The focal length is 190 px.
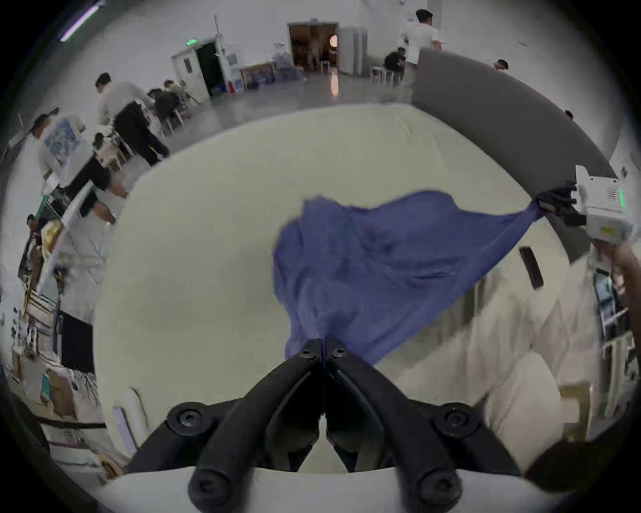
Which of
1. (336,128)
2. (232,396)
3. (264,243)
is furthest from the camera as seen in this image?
(336,128)

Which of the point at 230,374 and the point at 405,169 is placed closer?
the point at 230,374

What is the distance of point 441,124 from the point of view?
734 mm

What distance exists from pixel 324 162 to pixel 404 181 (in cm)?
24.2

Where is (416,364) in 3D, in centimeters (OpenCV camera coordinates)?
(17.7, 20.0, 28.9)

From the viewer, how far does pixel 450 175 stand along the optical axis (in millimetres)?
521

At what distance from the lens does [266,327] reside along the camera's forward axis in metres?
0.317

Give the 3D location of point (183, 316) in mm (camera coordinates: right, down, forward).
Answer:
(-283, 123, 315)

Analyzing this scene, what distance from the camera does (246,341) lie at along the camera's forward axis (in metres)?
0.304

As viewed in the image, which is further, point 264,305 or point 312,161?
point 312,161

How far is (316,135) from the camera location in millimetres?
591

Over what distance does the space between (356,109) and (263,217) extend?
754mm

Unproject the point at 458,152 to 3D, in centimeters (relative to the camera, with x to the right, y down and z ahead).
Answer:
(60.6, -46.2, 60.7)

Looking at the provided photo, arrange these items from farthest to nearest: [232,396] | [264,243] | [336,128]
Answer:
[336,128], [264,243], [232,396]

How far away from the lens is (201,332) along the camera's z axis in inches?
11.99

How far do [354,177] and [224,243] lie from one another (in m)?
0.371

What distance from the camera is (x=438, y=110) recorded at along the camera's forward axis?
837 mm

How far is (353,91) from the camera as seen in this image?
0.907 metres

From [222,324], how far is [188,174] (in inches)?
20.86

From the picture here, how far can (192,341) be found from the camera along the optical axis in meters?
0.294

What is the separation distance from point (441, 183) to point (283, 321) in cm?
59.6

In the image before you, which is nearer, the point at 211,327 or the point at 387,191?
the point at 211,327

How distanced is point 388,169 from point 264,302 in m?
0.497
